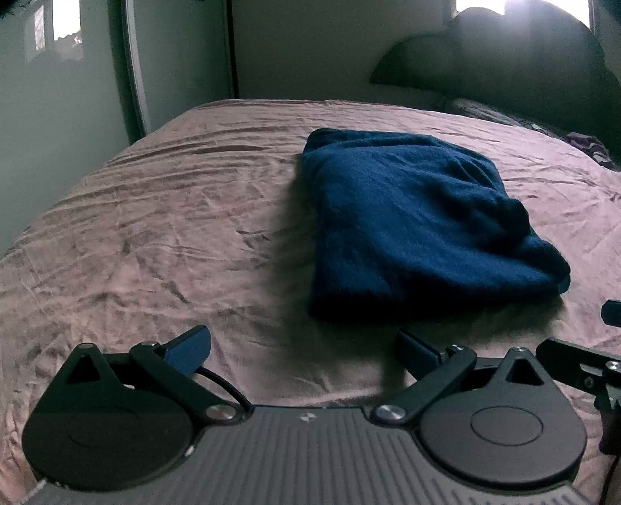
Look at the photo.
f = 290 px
Is the distance from the camera to pixel (454,350) greater than the distance to pixel (290,186)? Answer yes or no. no
Distance from camera to pixel (386,210): does it exceed 0.09 m? Answer yes or no. yes
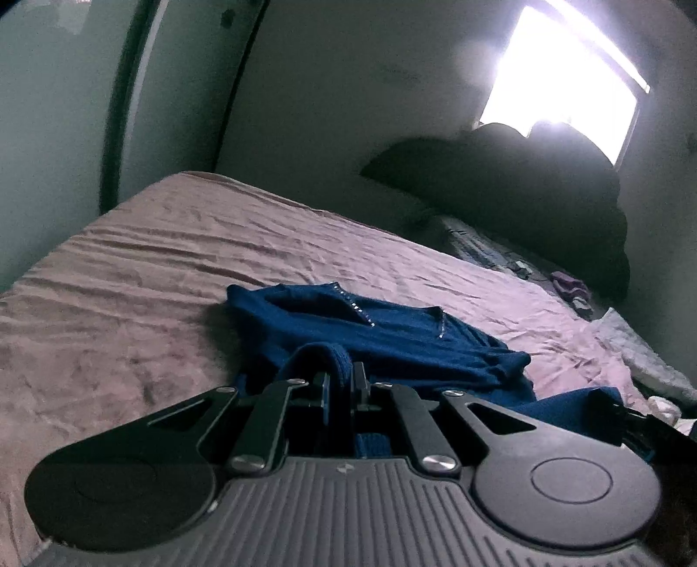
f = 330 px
Is the distance from the camera to pixel (330,196) greater than the distance to pixel (363,268)? Answer yes or no. yes
Distance from camera to pixel (218,403): does it exceed 0.14 m? Answer yes or no. no
